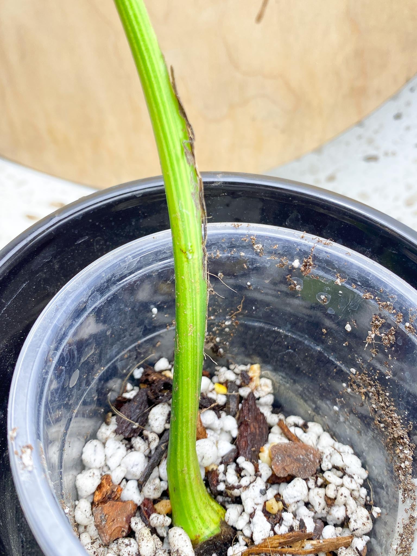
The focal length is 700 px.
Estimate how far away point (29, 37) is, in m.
0.21
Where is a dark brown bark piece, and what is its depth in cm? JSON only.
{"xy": [250, 430], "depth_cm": 17.9}
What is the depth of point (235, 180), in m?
0.18
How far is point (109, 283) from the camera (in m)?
0.17
